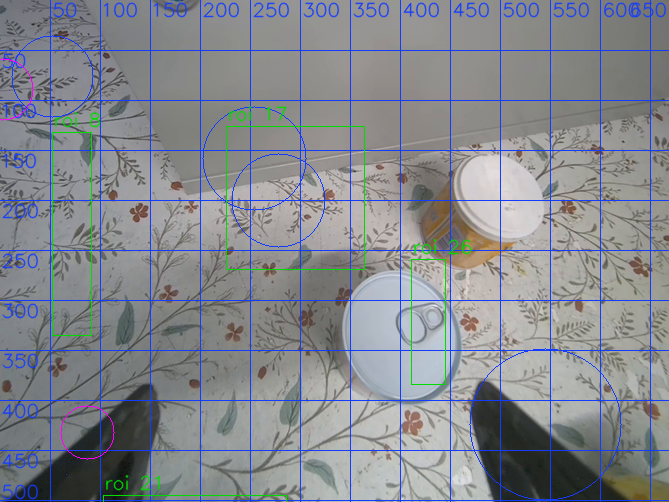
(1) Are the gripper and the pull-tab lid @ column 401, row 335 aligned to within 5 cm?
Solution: no
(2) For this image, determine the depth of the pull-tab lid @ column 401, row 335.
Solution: about 19.8 cm
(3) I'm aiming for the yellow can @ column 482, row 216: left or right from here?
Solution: right
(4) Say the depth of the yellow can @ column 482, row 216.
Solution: about 22.0 cm
